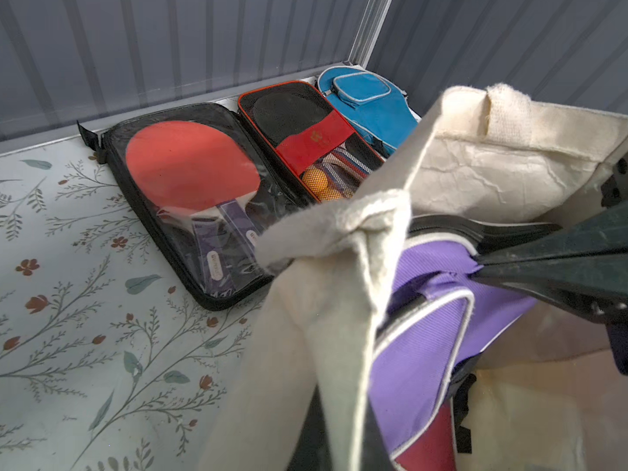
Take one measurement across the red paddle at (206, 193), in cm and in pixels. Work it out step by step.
True size ≈ 13.4 cm
Endpoints: (166, 221), (253, 163)
Apparent size = √((253 - 166)² + (221 - 163)²) = 105 px
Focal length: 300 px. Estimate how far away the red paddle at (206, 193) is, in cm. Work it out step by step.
Depth = focal length · true size / apparent size = 300 · 13.4 / 105 = 38.3 cm
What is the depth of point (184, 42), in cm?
43.9
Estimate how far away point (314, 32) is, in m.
0.625
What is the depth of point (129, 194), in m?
0.340
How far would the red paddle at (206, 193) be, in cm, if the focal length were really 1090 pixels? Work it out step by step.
Depth = focal length · true size / apparent size = 1090 · 13.4 / 105 = 139.1 cm
